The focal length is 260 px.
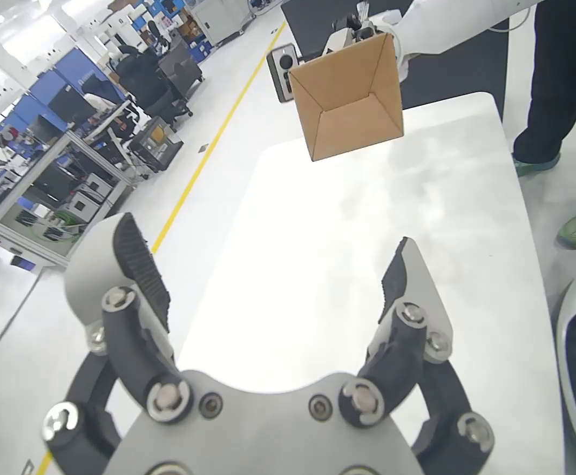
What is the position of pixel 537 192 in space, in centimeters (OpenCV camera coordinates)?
(99.4, -17.8, 103.7)

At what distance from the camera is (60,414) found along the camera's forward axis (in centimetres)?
6.2

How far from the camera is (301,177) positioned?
0.670 m

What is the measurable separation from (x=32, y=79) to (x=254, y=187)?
6798 millimetres

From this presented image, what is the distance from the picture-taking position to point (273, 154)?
0.787m

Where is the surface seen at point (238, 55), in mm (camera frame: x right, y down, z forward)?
(-812, -3049, 4071)

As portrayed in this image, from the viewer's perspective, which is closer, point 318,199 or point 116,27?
point 318,199

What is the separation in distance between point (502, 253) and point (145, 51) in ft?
15.863

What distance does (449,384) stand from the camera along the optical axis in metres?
0.080

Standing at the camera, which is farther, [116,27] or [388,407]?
[116,27]

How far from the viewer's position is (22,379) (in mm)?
1909

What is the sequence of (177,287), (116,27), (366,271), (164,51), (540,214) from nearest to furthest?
(366,271) < (540,214) < (177,287) < (116,27) < (164,51)

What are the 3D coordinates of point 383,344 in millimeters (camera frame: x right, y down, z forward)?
(29, 33, 82)

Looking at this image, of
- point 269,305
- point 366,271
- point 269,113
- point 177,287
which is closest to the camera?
point 366,271

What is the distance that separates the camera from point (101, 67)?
4.440 metres

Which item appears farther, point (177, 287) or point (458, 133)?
point (177, 287)

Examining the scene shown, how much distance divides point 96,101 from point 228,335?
12.892 feet

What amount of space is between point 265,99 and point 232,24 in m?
3.678

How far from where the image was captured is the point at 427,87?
1.093m

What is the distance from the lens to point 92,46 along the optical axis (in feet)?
15.621

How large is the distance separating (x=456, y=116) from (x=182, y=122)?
12.379ft

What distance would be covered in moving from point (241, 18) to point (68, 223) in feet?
16.783

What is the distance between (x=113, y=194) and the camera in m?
2.749
